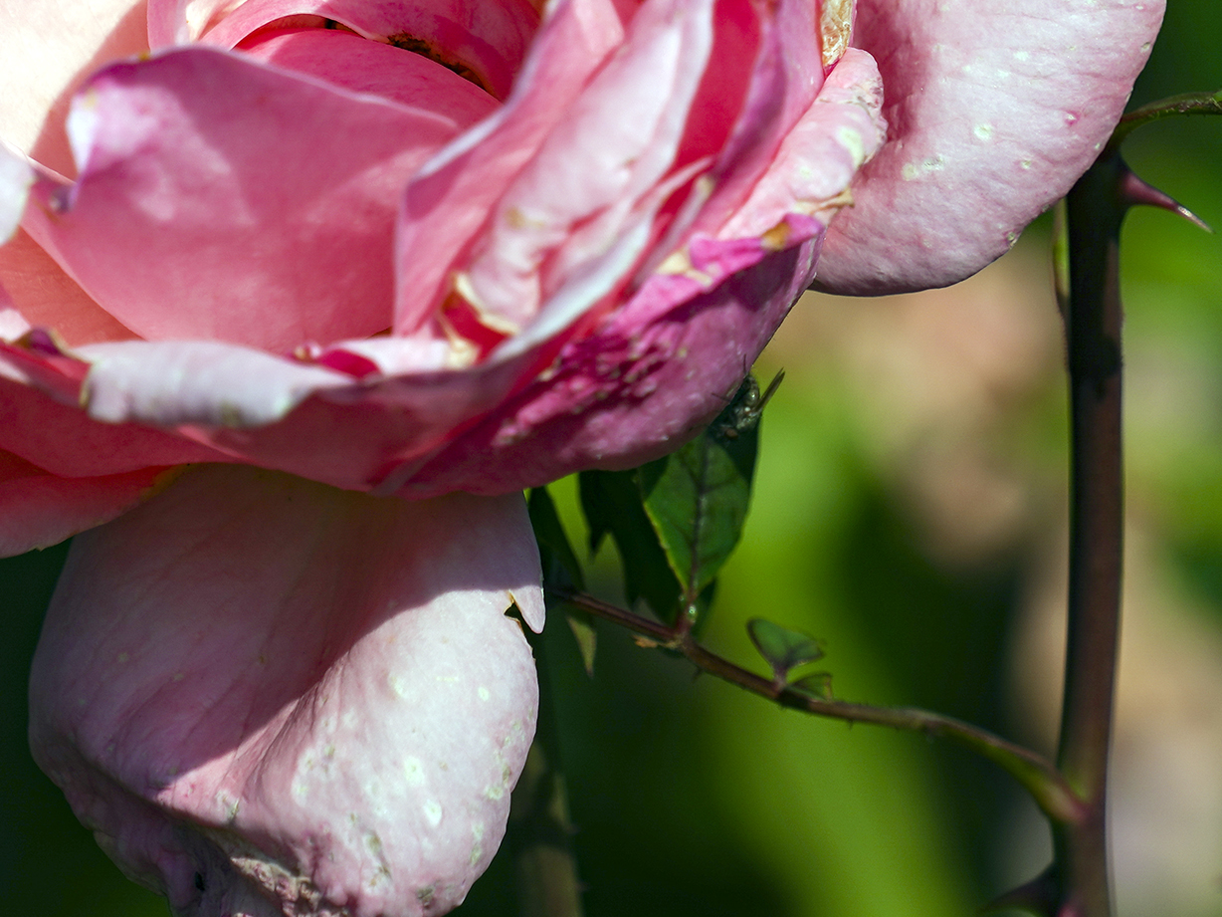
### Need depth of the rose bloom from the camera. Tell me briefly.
Estimated at 168mm.

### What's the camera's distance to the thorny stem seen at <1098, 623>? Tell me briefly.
Close to 188mm.

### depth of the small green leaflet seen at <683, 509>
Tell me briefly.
Roughly 188mm from the viewpoint.

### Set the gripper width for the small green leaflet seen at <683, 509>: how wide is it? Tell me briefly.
Just about 11mm.

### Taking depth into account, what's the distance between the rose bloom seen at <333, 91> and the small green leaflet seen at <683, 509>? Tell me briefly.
Around 40mm.

